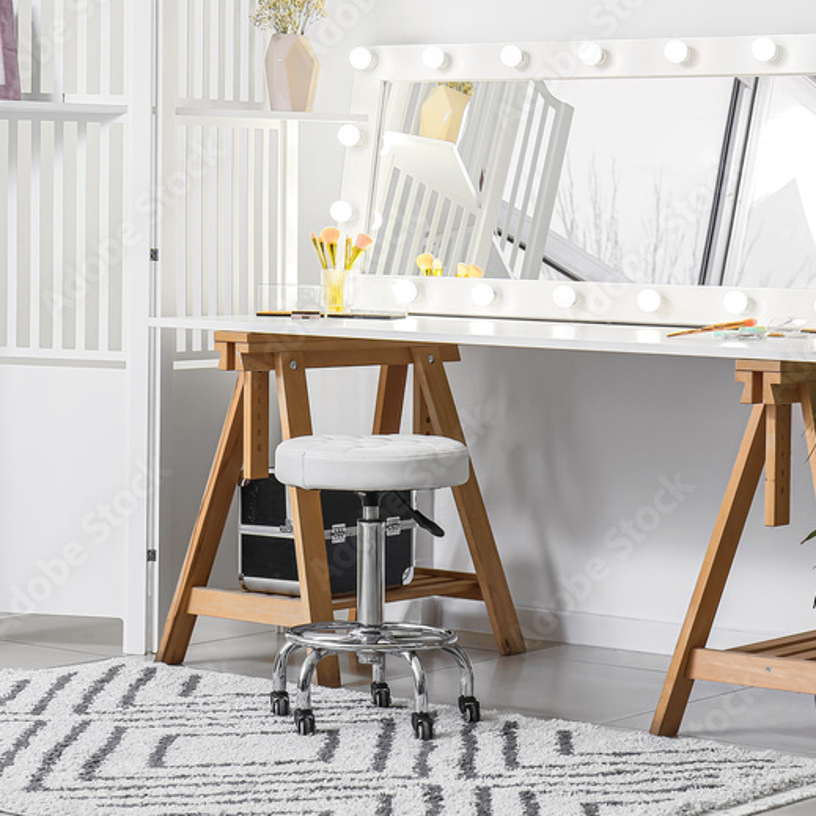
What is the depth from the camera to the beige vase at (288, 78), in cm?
465.2
